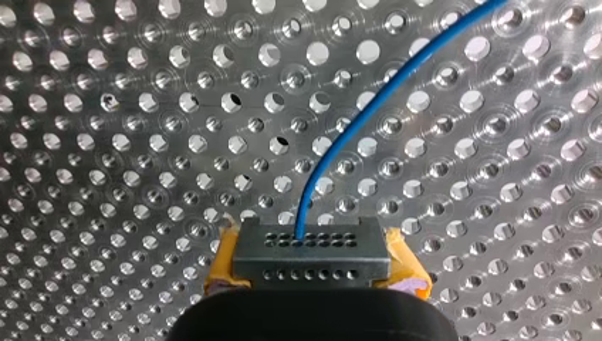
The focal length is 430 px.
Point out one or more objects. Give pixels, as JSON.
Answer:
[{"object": "blue cable", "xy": [368, 111]}]

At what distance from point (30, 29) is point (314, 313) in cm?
19.3

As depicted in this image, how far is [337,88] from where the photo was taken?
0.177 m

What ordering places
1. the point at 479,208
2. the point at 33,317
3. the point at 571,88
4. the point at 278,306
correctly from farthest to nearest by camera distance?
the point at 33,317, the point at 479,208, the point at 571,88, the point at 278,306

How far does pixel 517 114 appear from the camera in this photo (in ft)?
0.550

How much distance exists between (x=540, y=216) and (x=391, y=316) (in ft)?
0.463

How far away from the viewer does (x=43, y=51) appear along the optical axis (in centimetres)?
19.6

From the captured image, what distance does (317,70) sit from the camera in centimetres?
17.5

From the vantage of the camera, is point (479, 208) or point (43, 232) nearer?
point (479, 208)

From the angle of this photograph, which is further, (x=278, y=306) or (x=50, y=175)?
(x=50, y=175)

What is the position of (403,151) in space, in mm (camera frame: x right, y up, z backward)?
(44, 13, -184)

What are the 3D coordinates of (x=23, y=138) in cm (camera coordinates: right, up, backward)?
(-14.5, 2.3, -22.3)

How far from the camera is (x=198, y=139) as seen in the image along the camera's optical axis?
0.202 m

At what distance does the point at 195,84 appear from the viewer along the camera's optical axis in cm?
18.9

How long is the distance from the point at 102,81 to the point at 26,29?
40mm

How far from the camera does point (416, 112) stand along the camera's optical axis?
0.175 m

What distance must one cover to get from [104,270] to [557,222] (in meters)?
0.243

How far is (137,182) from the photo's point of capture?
0.222 metres
